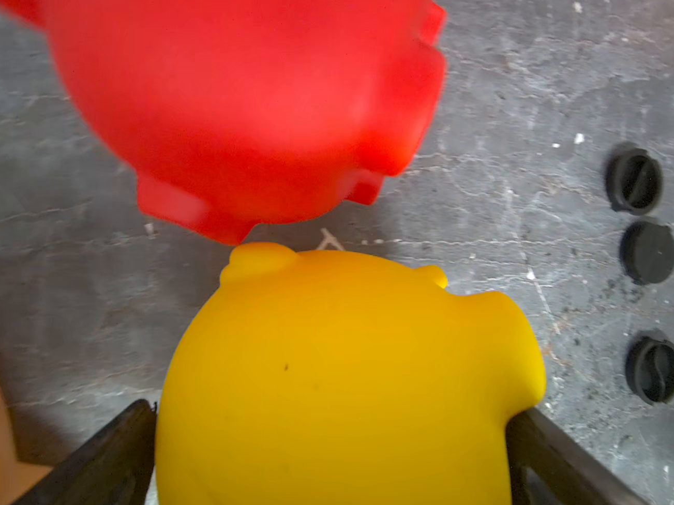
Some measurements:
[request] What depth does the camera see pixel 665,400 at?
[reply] 0.214 m
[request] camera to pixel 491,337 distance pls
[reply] 0.078 m
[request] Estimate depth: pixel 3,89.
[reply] 0.128 m
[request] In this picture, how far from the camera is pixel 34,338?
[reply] 0.138 m
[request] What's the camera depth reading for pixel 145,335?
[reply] 0.148 m
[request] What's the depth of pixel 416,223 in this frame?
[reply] 0.175 m
